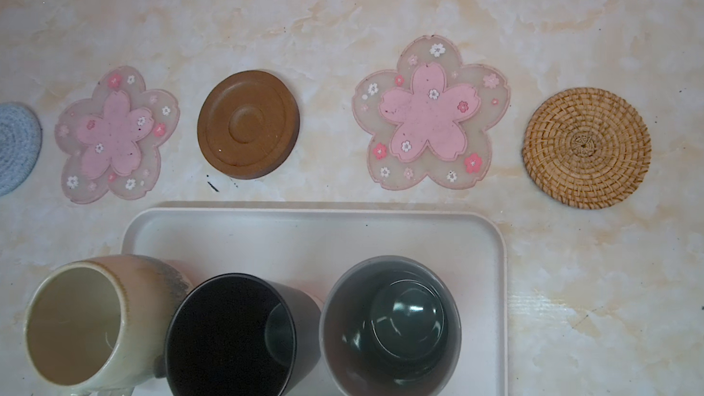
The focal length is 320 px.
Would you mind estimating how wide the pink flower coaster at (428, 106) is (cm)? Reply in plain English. Looks like 14.9 cm.
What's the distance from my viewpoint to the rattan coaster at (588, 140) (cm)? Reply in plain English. It's about 29.0 cm away.
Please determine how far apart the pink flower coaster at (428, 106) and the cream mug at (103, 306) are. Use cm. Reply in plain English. 33.2 cm or so.
